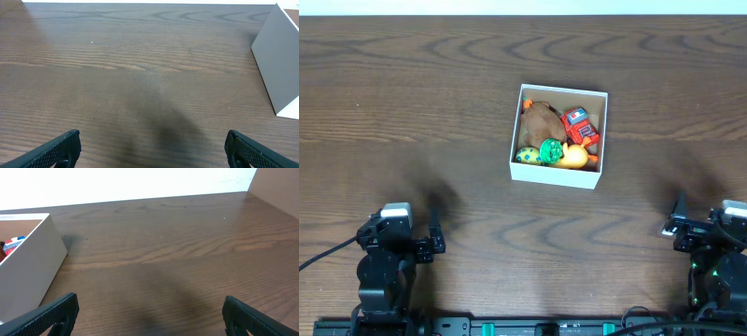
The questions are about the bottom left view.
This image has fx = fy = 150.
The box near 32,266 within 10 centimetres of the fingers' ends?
No
